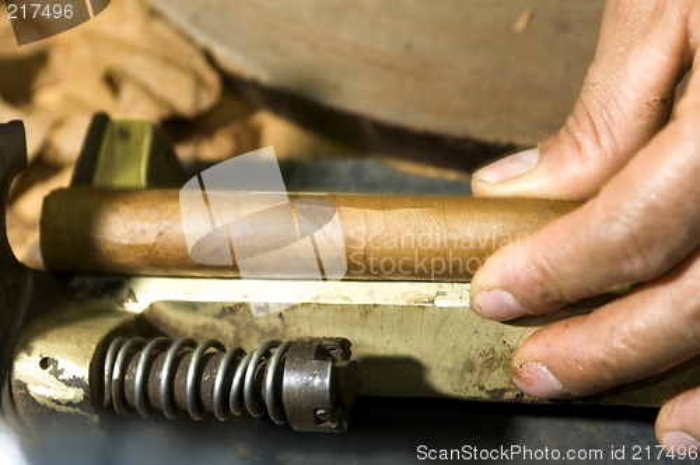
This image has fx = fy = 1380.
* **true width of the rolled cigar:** 2cm.
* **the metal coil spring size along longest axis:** 4cm.
